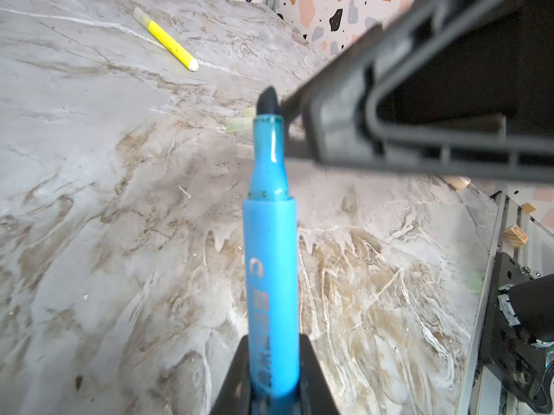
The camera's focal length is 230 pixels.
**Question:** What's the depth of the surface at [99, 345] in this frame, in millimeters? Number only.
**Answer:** 148

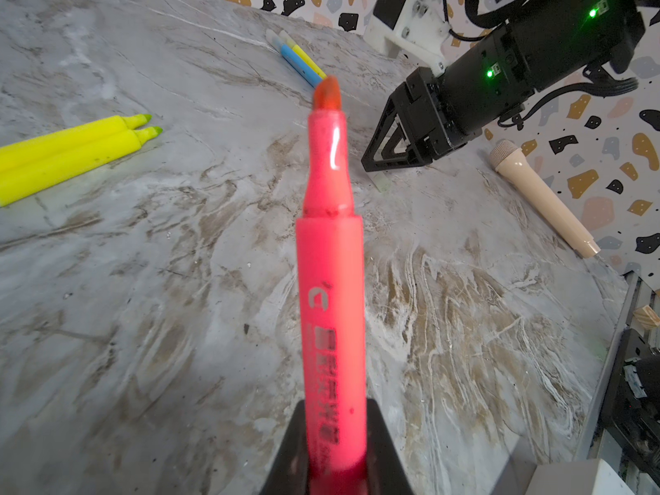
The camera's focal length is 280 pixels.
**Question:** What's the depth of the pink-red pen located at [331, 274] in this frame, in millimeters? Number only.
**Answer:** 57

